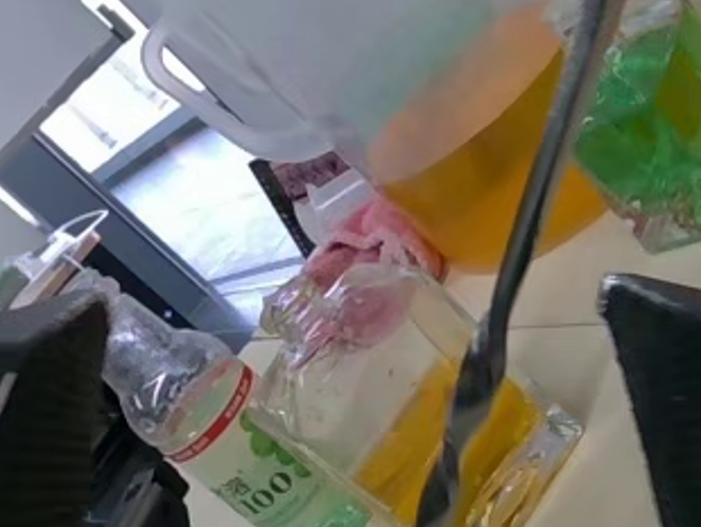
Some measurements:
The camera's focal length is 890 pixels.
Give an estimate of the distance between the surface at [3, 363] and the surface at [378, 494]. Answer in inches. Digits only. -> 12.5
From the viewpoint of this shot, is the square bottle @ [503, 444] under 10 inches away? Return a boolean. -> False
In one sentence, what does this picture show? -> A gripper's dark jaws and a twisted metal rod are seen close up over a pale tiled surface holding clear containers of orange and green liquid, a labelled plastic bottle and a crumpled pink item.
How far does the surface at [175, 374] sit from the square bottle @ [503, 444]? Answer in inches. Digits only. -> 6.4
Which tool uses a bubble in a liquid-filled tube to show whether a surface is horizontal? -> A spirit level does this.
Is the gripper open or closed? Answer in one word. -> Open
